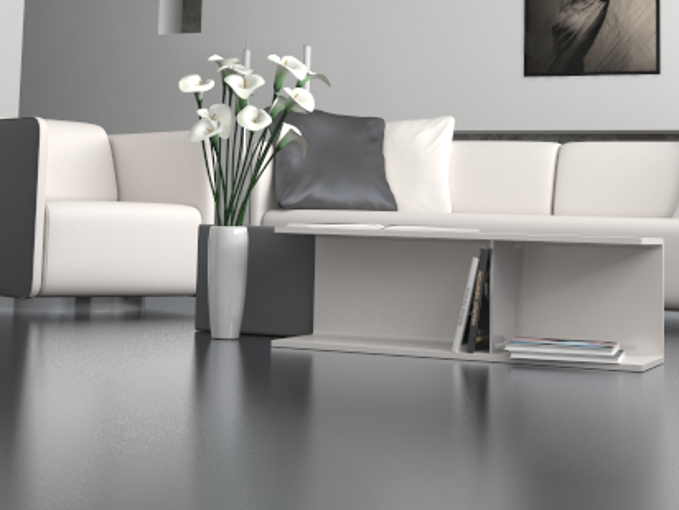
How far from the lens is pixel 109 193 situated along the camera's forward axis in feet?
18.7

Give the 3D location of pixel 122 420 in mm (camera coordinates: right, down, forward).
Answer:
(-353, 265, 2411)

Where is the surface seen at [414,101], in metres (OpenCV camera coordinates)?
(0.43, -0.88, 8.31)

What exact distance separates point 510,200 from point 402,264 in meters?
2.15

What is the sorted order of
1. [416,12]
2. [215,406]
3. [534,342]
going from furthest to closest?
[416,12] > [534,342] > [215,406]

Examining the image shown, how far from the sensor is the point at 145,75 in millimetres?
9052

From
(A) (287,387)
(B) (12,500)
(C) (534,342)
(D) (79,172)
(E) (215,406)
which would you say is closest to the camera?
(B) (12,500)

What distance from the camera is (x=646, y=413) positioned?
276cm

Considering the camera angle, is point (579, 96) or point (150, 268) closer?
point (150, 268)

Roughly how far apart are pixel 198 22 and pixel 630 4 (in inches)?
113

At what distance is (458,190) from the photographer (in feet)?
20.4

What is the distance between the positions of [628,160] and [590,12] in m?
2.09

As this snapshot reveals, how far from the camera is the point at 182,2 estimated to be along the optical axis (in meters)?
9.26

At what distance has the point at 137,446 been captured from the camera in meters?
2.14

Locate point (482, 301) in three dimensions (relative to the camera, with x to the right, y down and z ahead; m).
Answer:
(0.36, 0.11, 3.72)

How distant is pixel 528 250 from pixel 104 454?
2079mm

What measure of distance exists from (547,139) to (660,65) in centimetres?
84

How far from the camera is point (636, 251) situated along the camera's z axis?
3834 mm

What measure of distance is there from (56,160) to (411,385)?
9.31 ft

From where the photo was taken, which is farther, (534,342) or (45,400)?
(534,342)

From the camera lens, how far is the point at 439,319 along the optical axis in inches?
159

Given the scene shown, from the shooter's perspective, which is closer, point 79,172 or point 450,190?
point 79,172

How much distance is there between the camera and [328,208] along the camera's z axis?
602 centimetres
